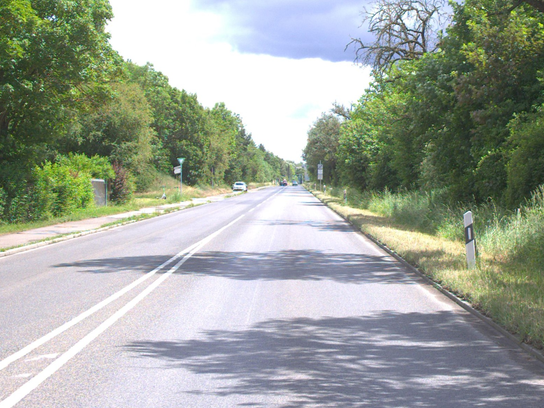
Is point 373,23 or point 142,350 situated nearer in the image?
point 142,350

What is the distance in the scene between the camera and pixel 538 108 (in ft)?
112

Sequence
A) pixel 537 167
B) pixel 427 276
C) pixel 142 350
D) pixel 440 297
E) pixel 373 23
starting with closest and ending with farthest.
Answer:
pixel 142 350 → pixel 440 297 → pixel 427 276 → pixel 537 167 → pixel 373 23

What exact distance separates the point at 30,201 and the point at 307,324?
106 ft

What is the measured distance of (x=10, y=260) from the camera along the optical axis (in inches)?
1016

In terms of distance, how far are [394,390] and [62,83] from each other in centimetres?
3681

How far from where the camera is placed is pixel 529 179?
97.5 ft

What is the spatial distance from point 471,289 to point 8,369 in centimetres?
722

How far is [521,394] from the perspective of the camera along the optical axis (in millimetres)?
8896

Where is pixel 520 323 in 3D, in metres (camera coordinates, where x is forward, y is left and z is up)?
(11.84, -2.45, -1.17)

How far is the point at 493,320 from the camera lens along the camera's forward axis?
13146 mm

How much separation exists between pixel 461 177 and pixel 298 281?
89.5ft

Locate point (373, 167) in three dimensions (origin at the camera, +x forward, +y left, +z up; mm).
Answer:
(74553, -6280, 2250)

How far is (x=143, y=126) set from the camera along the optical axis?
72.4 meters

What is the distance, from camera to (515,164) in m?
34.3

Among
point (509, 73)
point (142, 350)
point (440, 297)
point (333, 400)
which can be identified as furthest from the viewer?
point (509, 73)

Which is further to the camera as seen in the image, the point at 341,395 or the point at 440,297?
the point at 440,297

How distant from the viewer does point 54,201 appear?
4861cm

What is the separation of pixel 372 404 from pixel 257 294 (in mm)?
8204

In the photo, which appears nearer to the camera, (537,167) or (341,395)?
(341,395)

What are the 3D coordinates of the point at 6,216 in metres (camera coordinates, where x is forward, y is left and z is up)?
(42.51, 9.32, -0.42)

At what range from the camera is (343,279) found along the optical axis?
1923 centimetres

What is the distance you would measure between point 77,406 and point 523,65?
27540mm
